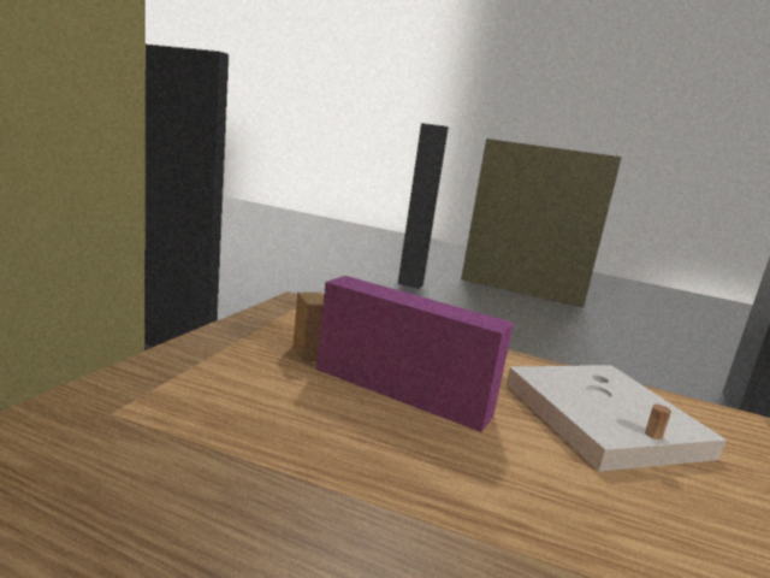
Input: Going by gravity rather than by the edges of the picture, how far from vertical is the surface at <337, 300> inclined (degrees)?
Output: Around 0°
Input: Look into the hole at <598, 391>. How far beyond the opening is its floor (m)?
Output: Around 0.004 m
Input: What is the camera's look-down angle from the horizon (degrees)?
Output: Around 17°
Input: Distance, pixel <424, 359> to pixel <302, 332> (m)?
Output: Around 0.138 m
